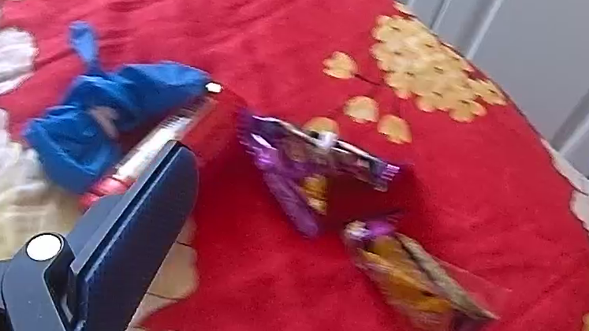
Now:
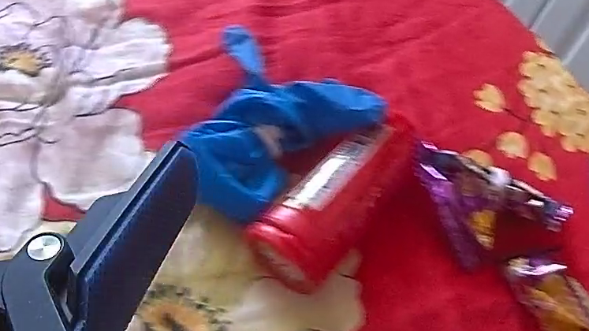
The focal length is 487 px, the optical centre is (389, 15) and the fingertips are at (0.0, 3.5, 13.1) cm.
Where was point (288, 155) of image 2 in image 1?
[123, 133]
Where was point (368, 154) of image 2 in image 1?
[189, 126]
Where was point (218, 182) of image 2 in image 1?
[58, 160]
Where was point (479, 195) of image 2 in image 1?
[308, 160]
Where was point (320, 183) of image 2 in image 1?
[141, 154]
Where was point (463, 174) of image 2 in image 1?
[289, 140]
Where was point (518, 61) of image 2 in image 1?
[371, 27]
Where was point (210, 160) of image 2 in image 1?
[49, 141]
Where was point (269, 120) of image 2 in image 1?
[100, 101]
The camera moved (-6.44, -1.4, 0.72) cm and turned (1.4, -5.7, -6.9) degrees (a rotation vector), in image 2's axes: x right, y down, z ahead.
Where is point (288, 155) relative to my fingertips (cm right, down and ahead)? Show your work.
Match in image 1: (123, 133)
Lens distortion: too large to triangulate
Estimated depth ≈ 19.7 cm
Right of the camera ≈ -4.3 cm
Down from the camera ≈ 5.9 cm
Offset = (right, down, depth) - fingertips = (-4.3, 5.9, 19.7) - (0.0, 3.5, 13.1) = (-4.3, 2.4, 6.6) cm
Between the fingers? no
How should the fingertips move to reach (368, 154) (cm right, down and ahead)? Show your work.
Match in image 1: (189, 126)
Lens distortion: too large to triangulate
Estimated depth ≈ 19.6 cm
Right of the camera ≈ -0.9 cm
Down from the camera ≈ 5.8 cm
Offset = (right, down, depth) - fingertips = (-0.9, 5.8, 19.6) - (0.0, 3.5, 13.1) = (-0.9, 2.3, 6.5) cm
Between the fingers? no
